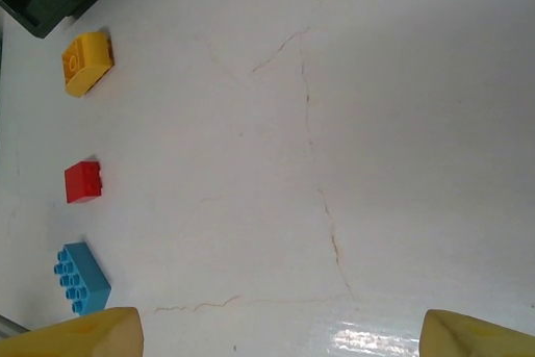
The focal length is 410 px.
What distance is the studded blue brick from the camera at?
0.342 m
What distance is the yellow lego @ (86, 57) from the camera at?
0.335 m
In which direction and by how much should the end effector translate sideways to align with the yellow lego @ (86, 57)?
Left by 0.160 m
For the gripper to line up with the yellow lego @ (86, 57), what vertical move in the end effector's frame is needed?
Up by 0.013 m
